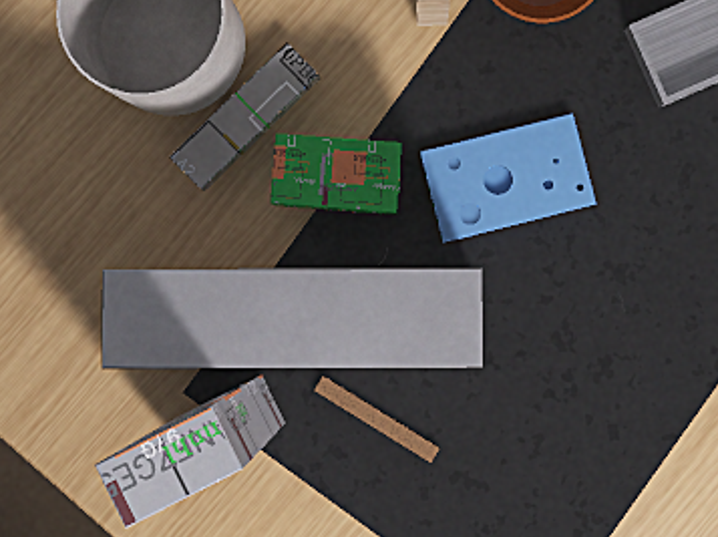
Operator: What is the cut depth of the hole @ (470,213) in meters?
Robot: about 0.003 m
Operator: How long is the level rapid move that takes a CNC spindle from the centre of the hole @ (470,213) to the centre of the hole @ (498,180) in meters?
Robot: about 0.029 m
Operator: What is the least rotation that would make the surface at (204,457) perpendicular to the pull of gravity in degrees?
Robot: about 0°
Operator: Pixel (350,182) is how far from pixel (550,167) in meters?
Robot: about 0.133 m
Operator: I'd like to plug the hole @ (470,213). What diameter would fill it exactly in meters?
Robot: about 0.014 m
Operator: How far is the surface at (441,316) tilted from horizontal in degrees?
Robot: about 0°
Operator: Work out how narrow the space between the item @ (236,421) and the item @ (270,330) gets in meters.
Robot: about 0.014 m
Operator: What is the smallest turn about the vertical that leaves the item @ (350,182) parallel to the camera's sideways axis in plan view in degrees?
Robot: about 4°
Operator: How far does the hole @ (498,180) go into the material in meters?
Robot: about 0.009 m
